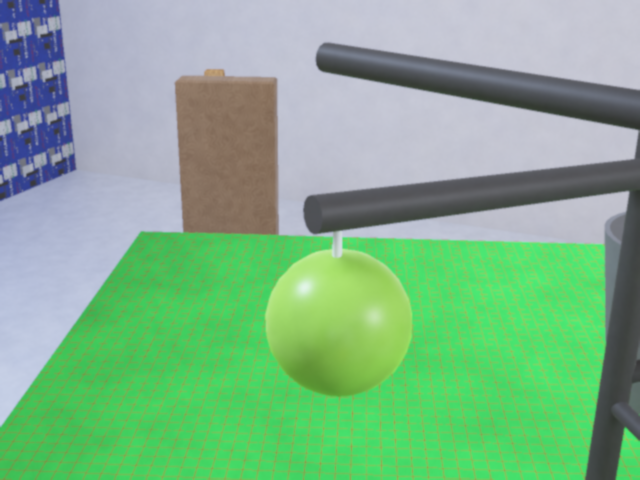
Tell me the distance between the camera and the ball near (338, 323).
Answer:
22.0 cm
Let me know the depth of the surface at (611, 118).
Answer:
28.6 cm
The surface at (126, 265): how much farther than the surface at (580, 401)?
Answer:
21.2 cm
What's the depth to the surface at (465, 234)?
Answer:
337.2 cm
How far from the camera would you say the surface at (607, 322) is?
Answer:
46.7 cm
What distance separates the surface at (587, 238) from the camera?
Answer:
329.5 cm
